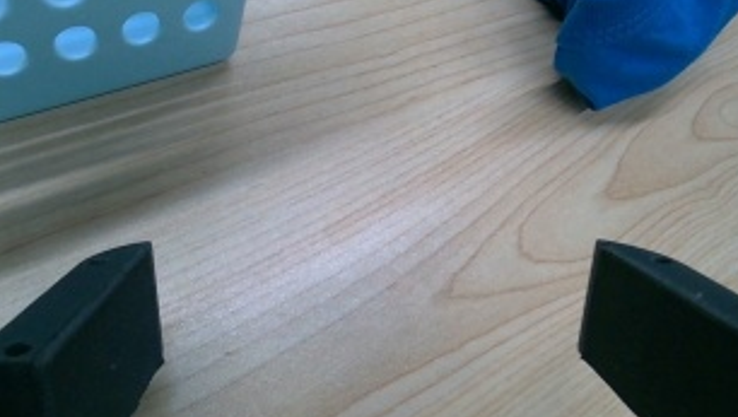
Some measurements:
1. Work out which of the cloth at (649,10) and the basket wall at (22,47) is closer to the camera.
The basket wall is the nearer one.
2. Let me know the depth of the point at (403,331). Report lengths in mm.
I'd estimate 129 mm.
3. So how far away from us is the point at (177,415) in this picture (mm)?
The point at (177,415) sits about 103 mm away.
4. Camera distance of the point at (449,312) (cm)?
14 cm or so.
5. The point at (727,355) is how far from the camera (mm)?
Somewhere near 71 mm.
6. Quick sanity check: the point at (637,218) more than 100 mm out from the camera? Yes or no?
yes
